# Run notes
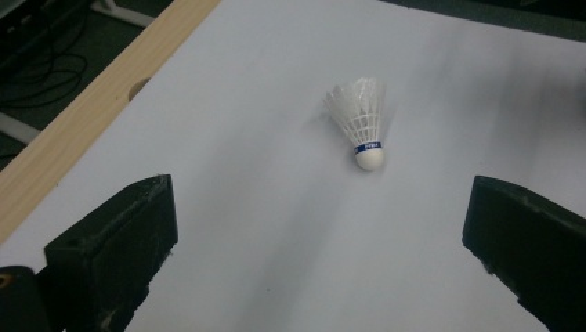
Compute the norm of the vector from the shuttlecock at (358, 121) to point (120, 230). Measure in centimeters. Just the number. 24.6
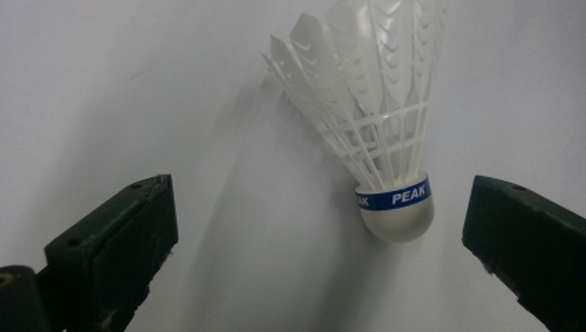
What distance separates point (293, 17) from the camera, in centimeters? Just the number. 14.4
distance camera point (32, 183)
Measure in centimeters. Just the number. 12.8
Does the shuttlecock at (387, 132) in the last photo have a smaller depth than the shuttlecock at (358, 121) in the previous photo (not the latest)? Yes.
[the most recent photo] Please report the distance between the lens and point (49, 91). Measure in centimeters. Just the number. 13.6
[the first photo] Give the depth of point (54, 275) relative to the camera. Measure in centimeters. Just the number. 5.6
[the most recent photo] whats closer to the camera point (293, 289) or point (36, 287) point (36, 287)
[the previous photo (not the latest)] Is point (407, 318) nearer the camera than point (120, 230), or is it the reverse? point (120, 230)
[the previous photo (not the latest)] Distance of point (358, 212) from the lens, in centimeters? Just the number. 27.8
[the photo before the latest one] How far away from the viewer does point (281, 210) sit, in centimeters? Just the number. 28.4
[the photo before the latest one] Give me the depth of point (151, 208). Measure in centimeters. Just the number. 7.5
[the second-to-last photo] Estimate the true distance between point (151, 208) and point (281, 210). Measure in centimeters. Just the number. 21.3
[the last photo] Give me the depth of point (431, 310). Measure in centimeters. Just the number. 12.0
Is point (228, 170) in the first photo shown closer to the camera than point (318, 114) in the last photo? No.
